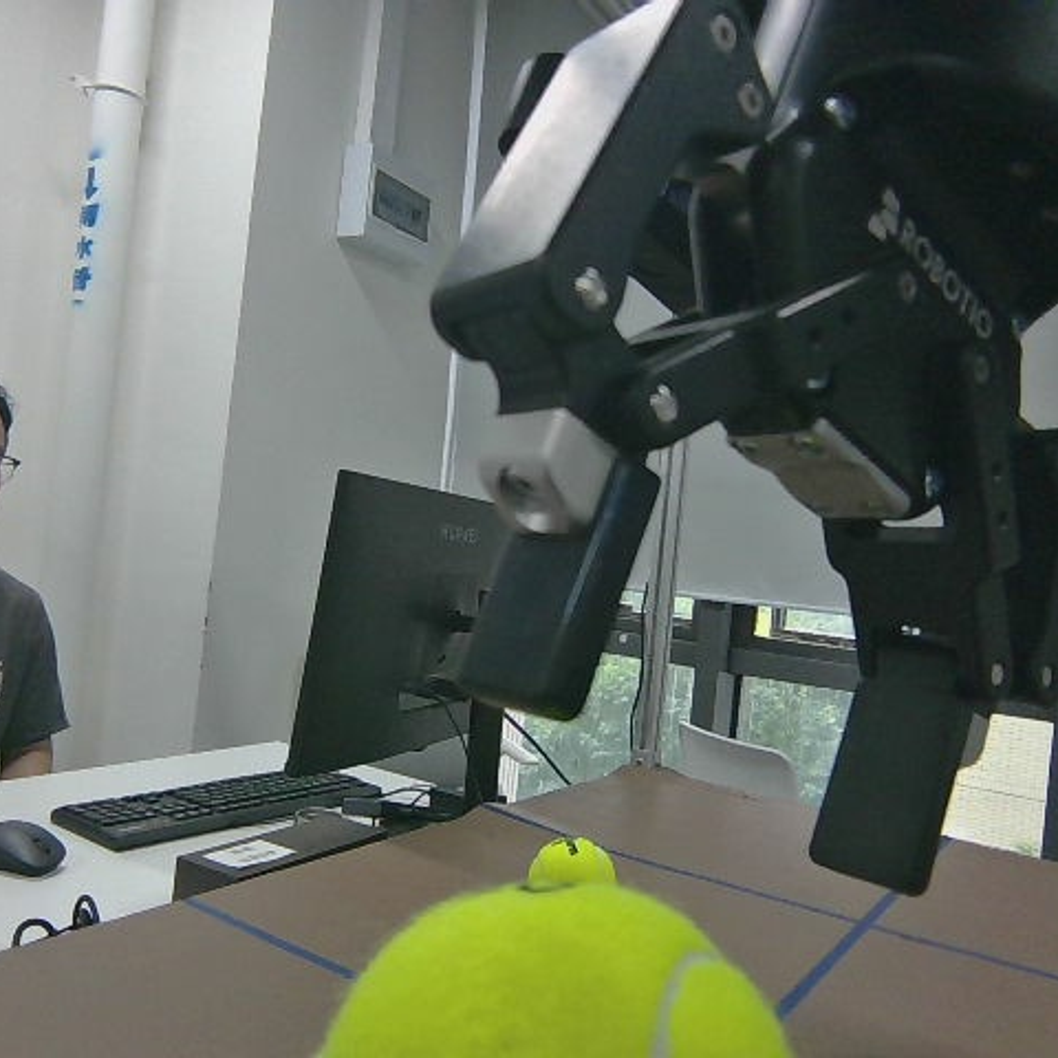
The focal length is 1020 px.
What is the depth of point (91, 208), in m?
2.404
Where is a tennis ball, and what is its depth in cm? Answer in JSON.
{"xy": [516, 970], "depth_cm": 13.2}
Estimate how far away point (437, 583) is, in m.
1.223
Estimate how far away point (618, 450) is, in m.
0.145
